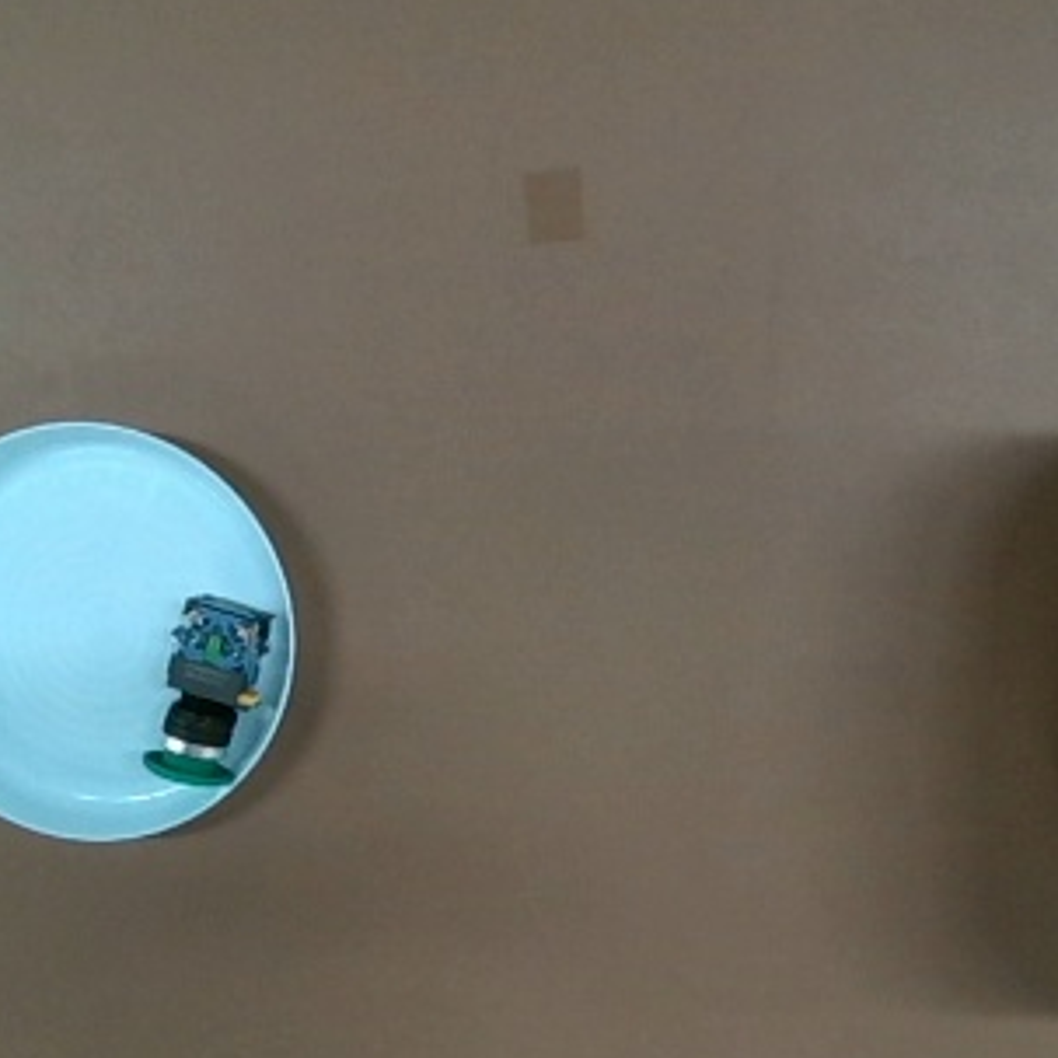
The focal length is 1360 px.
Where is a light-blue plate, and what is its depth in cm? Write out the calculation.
Position in the image: (47, 570)
Edge pixels: (89, 424), (89, 839)
Apparent size = 839 - 424 = 415 px
Real size ≈ 18.5 cm
Depth = focal length × real size / apparent size = 1360 × 18.5 / 415 = 60.6 cm
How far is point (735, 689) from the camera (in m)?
0.593
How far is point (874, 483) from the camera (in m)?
0.578
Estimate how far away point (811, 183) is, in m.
0.564
